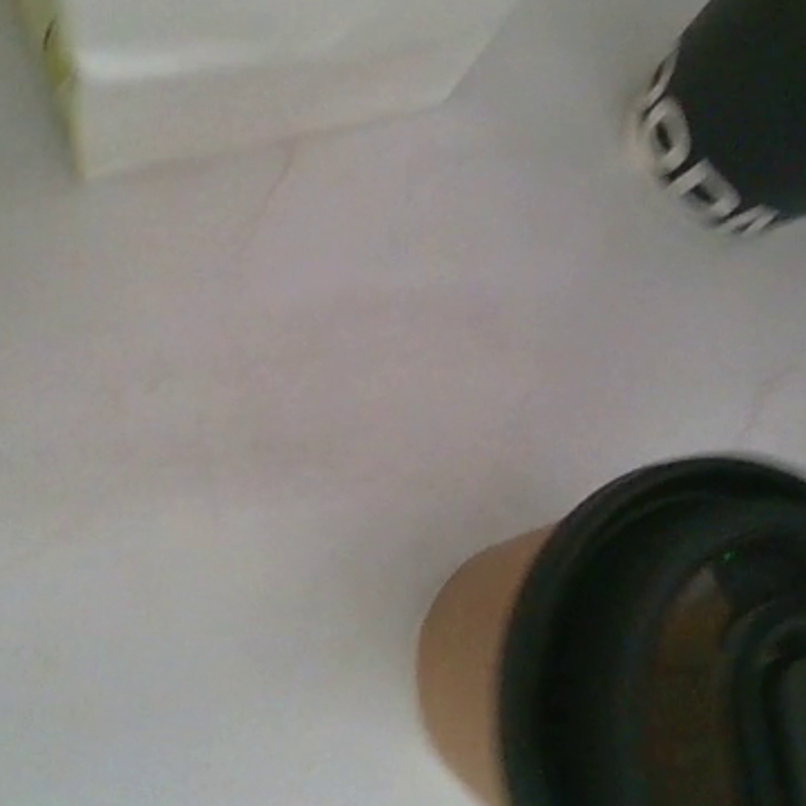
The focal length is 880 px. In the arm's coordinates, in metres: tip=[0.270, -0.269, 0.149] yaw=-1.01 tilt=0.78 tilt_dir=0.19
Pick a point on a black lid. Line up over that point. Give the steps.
Black lid: at (699, 608)
Going straight down, the gripper lands at: (226, 647)
Error right in the image ~ 0.057 m
Error up in the image ~ 0.008 m
Image right, in the arm's axes = (cos(yaw), sin(yaw)) = (cos(-1.01), sin(-1.01)) = (0.532, -0.847)
Image up, in the arm's axes = (-sin(yaw), cos(yaw)) = (0.847, 0.532)
Move = error right * image right + error up * image up = 0.057 * (0.532, -0.847) + 0.008 * (0.847, 0.532) = (0.037, -0.044) m
Goal = tip + move = (0.270, -0.269) + (0.037, -0.044) = (0.307, -0.313) m
Distance to move = sqrt(0.037**2 + (-0.044)**2) = 0.057 m
Lined up to begin with (within 0.02 m)? 0.057 >= 0.02, so no
